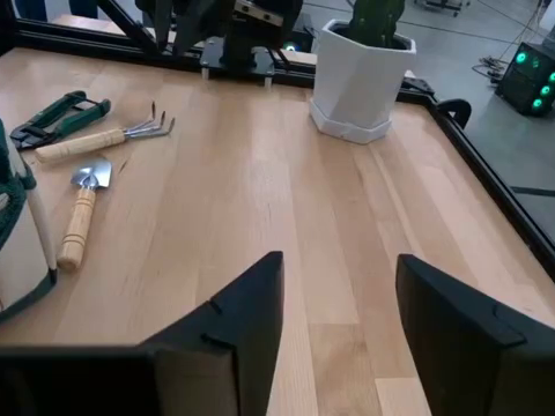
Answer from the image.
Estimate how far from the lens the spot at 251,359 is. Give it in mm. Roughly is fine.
Depth: 71 mm.
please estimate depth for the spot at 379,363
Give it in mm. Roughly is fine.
Somewhere near 294 mm.
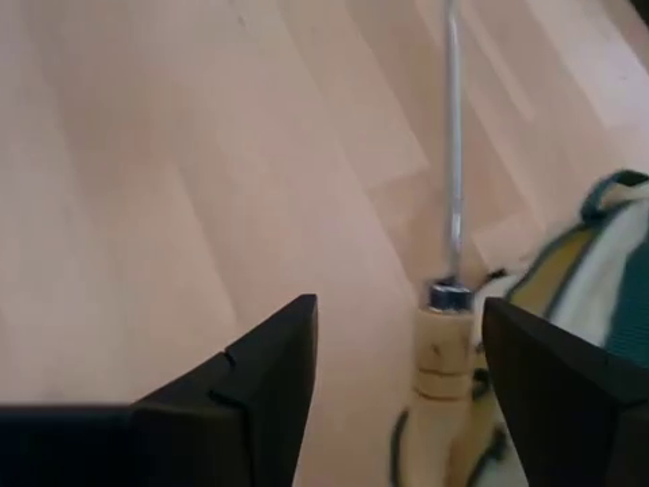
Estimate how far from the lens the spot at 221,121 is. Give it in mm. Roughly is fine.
Depth: 256 mm.
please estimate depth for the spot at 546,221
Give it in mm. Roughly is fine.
Somewhere near 266 mm.
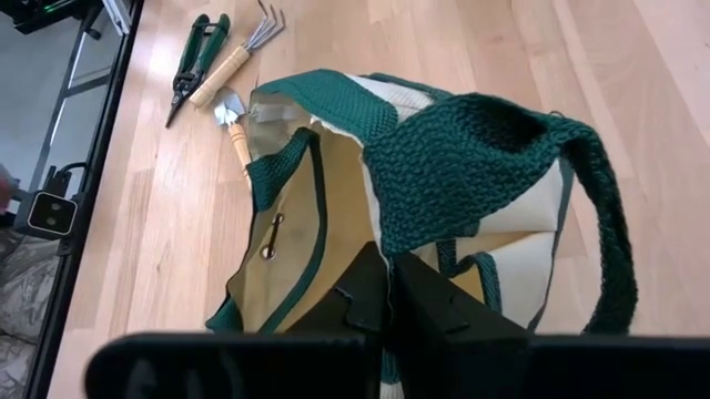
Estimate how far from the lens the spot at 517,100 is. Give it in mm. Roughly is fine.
Depth: 313 mm.
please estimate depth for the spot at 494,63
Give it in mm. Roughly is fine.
Somewhere near 333 mm.
